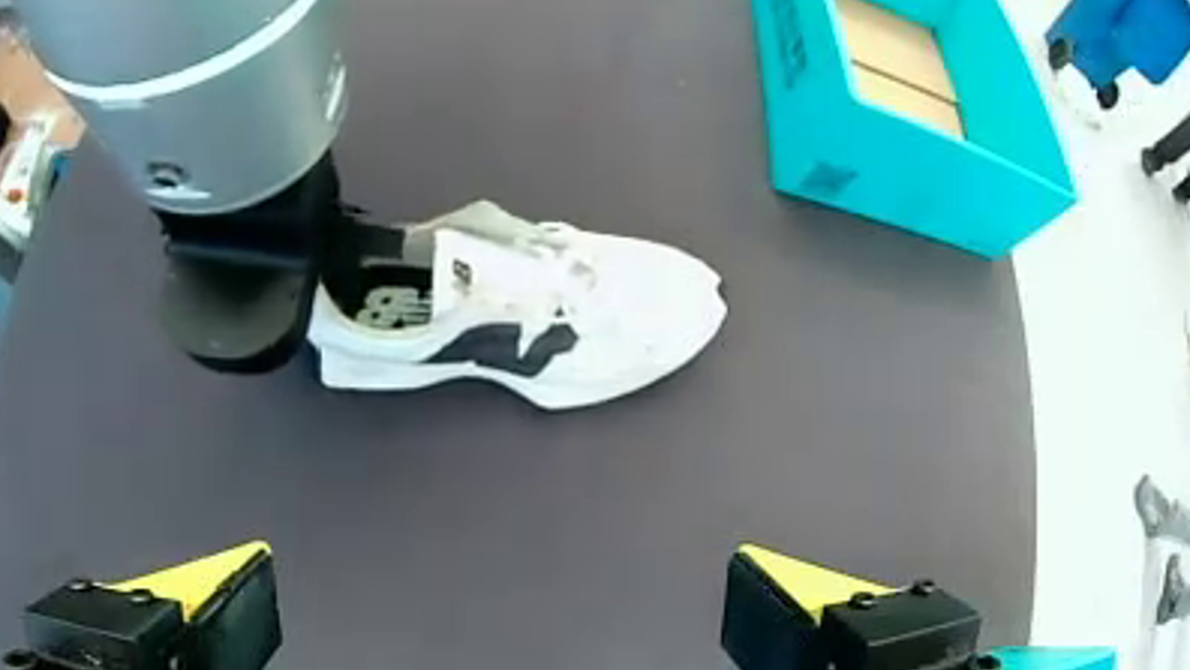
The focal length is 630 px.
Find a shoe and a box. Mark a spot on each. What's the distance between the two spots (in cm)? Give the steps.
Shoe: at (566, 316), depth: about 37.9 cm
Box: at (975, 175), depth: about 42.9 cm
Gap across the image: about 39.4 cm
Depth gap = 42.9 - 37.9 = 5.0 cm
Total distance = sqrt(gap across the image^2 + depth gap^2) = sqrt(39.4^2 + 5.0^2) = 39.7 cm
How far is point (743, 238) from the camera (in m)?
0.507
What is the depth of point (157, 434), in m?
0.407
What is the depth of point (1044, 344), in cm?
143.1
